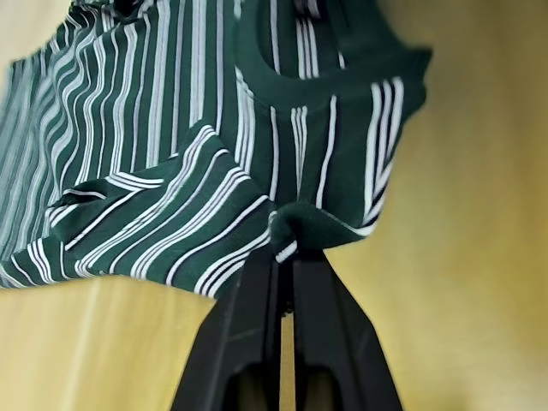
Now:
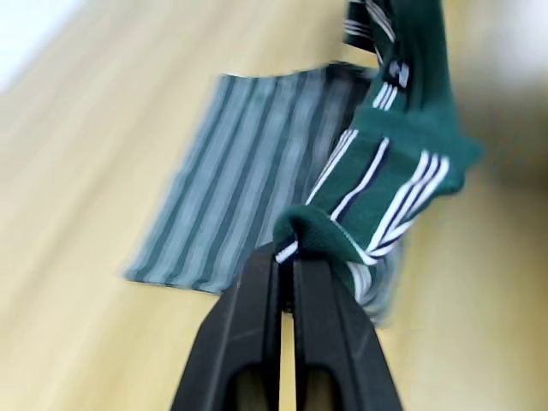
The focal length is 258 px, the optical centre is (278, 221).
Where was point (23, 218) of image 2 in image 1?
out of view
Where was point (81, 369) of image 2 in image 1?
out of view
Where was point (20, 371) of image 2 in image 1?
out of view
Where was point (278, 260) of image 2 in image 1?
on the gripper
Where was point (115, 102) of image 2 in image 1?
out of view
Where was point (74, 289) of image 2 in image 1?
out of view
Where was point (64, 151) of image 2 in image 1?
out of view
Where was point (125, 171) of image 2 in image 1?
out of view
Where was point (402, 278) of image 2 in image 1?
hidden
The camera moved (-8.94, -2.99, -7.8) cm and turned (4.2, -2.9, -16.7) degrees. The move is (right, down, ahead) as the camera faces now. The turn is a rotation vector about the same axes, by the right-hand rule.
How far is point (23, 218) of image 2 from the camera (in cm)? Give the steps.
Match in image 1: out of view, so can't triangulate
Estimated depth ≈ 38.8 cm
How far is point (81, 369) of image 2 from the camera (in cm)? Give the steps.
Match in image 1: out of view, so can't triangulate
Estimated depth ≈ 25.1 cm
